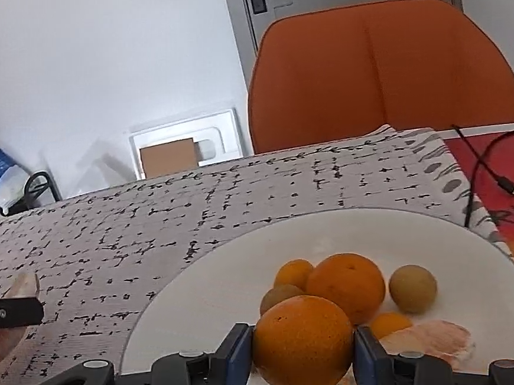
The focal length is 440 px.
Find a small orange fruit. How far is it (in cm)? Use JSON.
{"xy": [346, 280], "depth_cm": 22.9}
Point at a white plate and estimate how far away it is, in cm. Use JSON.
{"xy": [484, 293], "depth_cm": 21.2}
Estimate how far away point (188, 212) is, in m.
0.42
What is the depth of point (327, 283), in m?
0.23
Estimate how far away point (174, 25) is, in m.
1.52
